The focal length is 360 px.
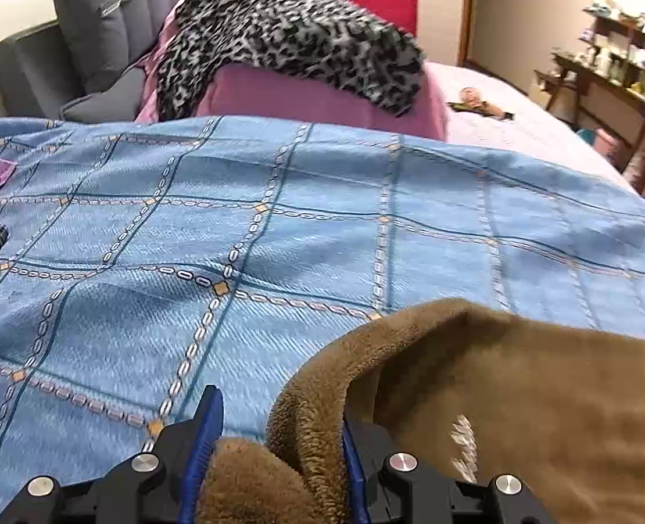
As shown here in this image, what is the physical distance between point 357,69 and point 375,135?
1.254 feet

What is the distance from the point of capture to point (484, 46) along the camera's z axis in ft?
14.12

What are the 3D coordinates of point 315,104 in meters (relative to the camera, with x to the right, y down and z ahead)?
(-0.007, -0.360, 0.766)

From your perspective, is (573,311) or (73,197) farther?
(73,197)

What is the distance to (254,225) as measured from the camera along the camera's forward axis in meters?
0.35

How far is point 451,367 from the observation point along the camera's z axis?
237mm

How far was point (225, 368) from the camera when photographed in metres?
0.24

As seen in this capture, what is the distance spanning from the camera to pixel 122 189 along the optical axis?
0.38 meters

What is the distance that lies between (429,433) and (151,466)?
190mm

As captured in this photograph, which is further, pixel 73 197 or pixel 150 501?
pixel 73 197

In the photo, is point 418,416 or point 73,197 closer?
point 418,416

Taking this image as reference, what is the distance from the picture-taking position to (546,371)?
9.63 inches

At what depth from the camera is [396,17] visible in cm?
258.8

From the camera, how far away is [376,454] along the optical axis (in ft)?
0.26

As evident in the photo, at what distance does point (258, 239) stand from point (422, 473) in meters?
0.29

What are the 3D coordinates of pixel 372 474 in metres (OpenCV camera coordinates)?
(0.013, 0.047, 0.071)

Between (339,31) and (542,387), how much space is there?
0.81 m

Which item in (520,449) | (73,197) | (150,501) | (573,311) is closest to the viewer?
(150,501)

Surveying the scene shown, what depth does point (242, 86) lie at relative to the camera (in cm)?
73.6

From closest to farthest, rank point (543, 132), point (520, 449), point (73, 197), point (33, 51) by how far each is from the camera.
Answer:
point (520, 449)
point (73, 197)
point (33, 51)
point (543, 132)

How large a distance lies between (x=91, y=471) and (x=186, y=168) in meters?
0.34

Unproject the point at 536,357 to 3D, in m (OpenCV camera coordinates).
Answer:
(0.181, 0.072, 0.253)

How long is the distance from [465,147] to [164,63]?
2.924ft
